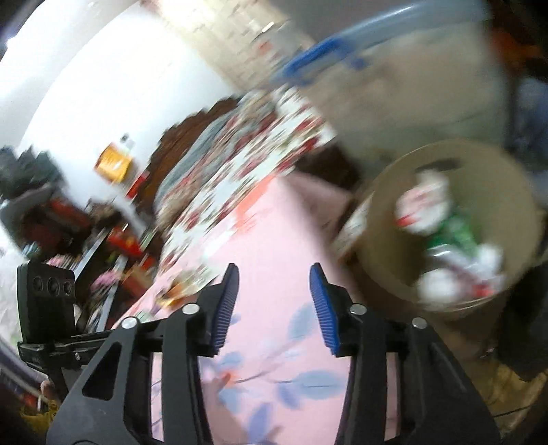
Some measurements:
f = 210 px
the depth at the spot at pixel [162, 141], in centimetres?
201.2 centimetres.

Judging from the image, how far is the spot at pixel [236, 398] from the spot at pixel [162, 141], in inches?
96.5 inches.

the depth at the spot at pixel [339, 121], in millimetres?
387 millimetres.

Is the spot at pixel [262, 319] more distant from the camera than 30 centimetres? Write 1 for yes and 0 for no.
0

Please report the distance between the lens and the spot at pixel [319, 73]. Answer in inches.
11.2 inches.

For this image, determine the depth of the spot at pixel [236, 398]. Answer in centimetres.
15.6 centimetres.

